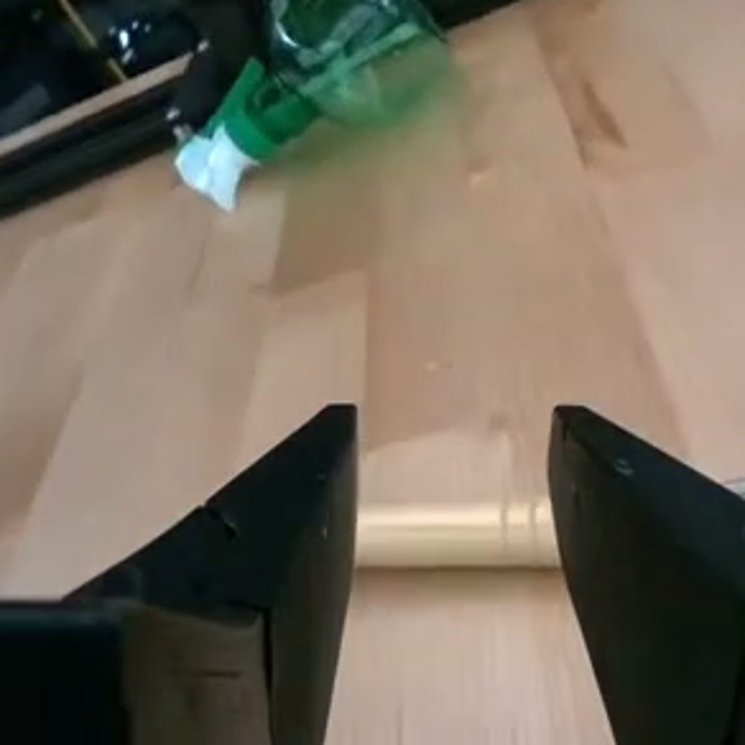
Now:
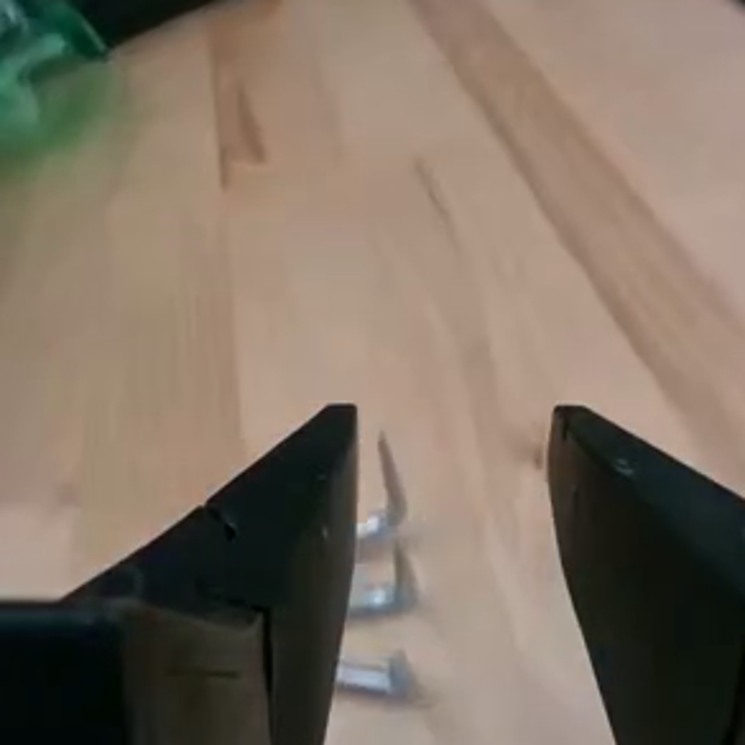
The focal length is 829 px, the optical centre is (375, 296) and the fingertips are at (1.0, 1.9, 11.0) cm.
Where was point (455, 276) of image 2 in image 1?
out of view
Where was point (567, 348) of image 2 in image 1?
out of view
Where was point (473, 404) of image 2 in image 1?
out of view
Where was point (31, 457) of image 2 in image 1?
[453, 390]
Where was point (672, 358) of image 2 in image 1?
out of view
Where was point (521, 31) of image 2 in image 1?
out of view
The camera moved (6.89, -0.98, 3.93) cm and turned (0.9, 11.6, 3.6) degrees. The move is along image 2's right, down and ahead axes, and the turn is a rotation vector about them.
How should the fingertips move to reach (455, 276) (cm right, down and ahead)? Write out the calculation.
In image 1: out of view, so can't triangulate
Depth by eye ~ 22.6 cm
Right of the camera = (x - centre x) * depth / focal length = (455 - 375) * 22.6 / 829 = 2.2 cm
Down from the camera = (y - centre y) * depth / focal length = (276 - 296) * 22.6 / 829 = -0.5 cm
From the fingertips = (right, down, depth) - fingertips = (2.2, -0.5, 22.6) - (1.0, 1.9, 11.0) = (1.2, -2.4, 11.6) cm
Between the fingers? no
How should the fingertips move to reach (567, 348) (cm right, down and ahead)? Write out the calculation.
In image 1: out of view, so can't triangulate
Depth by eye ~ 19.5 cm
Right of the camera = (x - centre x) * depth / focal length = (567 - 375) * 19.5 / 829 = 4.5 cm
Down from the camera = (y - centre y) * depth / focal length = (348 - 296) * 19.5 / 829 = 1.2 cm
From the fingertips = (right, down, depth) - fingertips = (4.5, 1.2, 19.5) - (1.0, 1.9, 11.0) = (3.5, -0.7, 8.5) cm
Between the fingers? no
